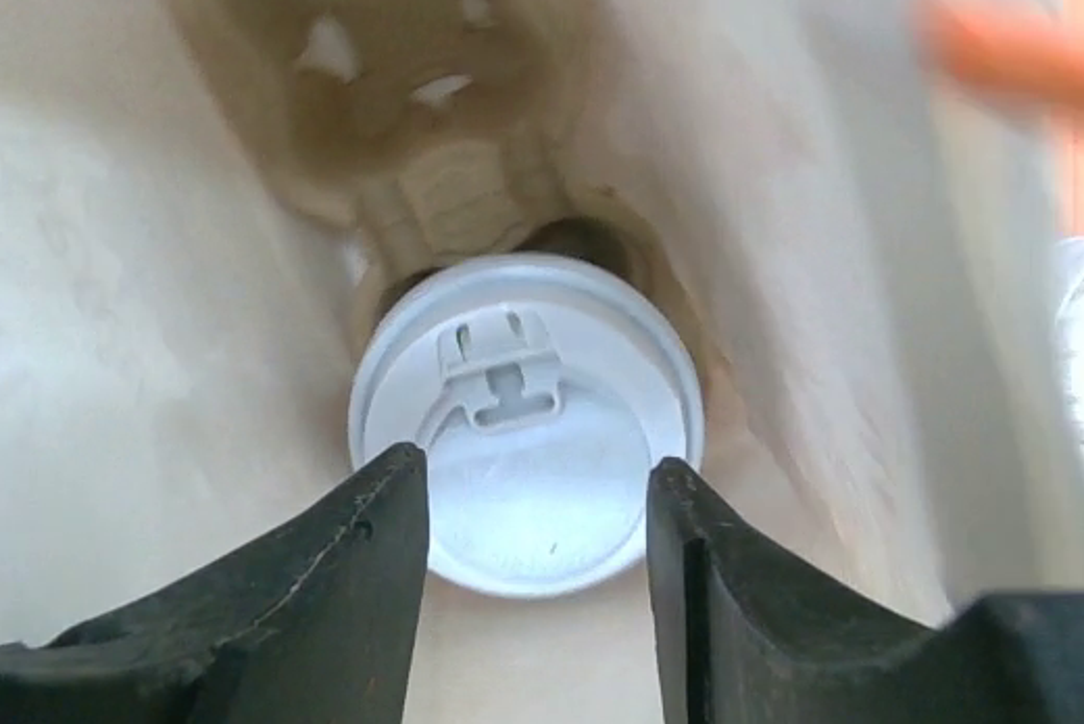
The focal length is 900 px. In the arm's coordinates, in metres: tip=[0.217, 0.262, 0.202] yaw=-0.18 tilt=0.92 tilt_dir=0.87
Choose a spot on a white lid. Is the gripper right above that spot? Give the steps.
White lid: at (526, 370)
Spot straight below the gripper: (457, 438)
Offset right in the picture ≈ 0.012 m
Offset up in the picture ≈ 0.013 m
Picture right, in the arm's axes = (cos(yaw), sin(yaw)) = (cos(-0.18), sin(-0.18)) = (0.984, -0.179)
Picture up, in the arm's axes = (-sin(yaw), cos(yaw)) = (0.179, 0.984)
Move = offset right × picture right + offset up × picture up = 0.012 × (0.984, -0.179) + 0.013 × (0.179, 0.984) = (0.014, 0.011) m
Target = tip + move = (0.217, 0.262) + (0.014, 0.011) = (0.231, 0.273) m
Distance to move = √(0.014² + 0.011²) = 0.018 m
Lined up (within 0.02 m)? 0.018 < 0.02, so yes
